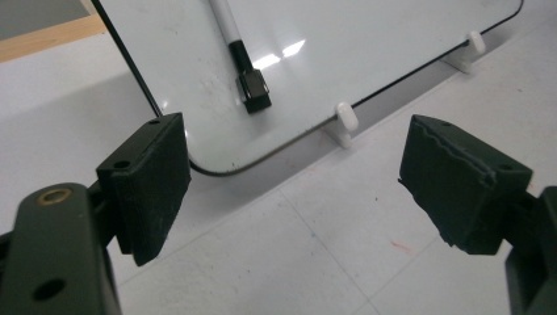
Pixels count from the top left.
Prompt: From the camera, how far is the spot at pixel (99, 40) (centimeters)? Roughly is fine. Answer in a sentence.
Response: The distance between the lens and the spot at pixel (99, 40) is 33 cm.

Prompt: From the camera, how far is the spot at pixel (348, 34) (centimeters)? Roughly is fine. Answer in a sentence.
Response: The distance between the lens and the spot at pixel (348, 34) is 22 cm.

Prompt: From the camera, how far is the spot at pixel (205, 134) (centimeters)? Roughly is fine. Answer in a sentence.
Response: The distance between the lens and the spot at pixel (205, 134) is 18 cm.

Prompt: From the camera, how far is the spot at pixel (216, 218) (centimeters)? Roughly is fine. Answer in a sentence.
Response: The distance between the lens and the spot at pixel (216, 218) is 19 cm.

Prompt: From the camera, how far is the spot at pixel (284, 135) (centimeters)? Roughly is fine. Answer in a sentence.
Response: The distance between the lens and the spot at pixel (284, 135) is 19 cm.

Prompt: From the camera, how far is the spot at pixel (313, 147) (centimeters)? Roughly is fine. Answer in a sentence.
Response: The distance between the lens and the spot at pixel (313, 147) is 23 cm.

